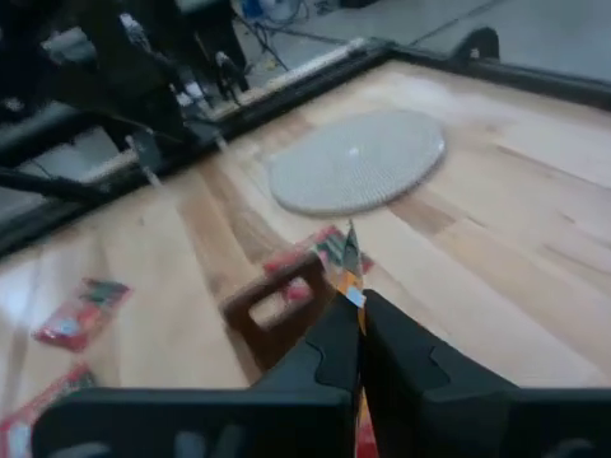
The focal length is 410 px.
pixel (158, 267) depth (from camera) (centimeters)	42.2
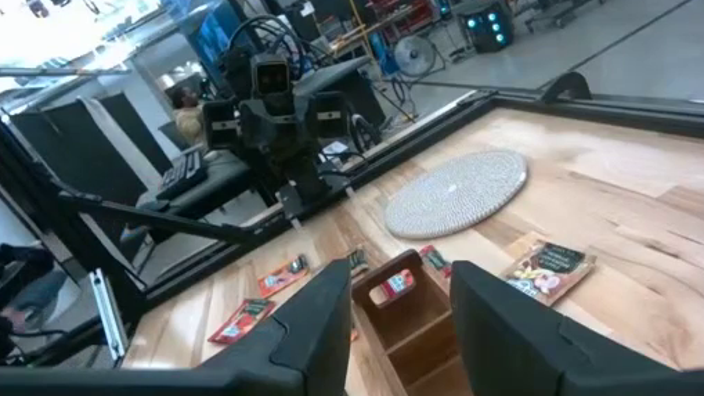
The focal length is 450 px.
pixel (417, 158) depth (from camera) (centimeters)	77.3
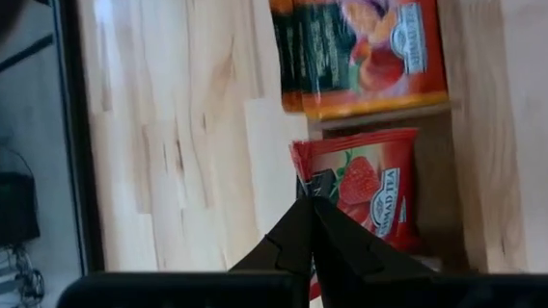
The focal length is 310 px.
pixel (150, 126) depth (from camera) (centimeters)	31.6
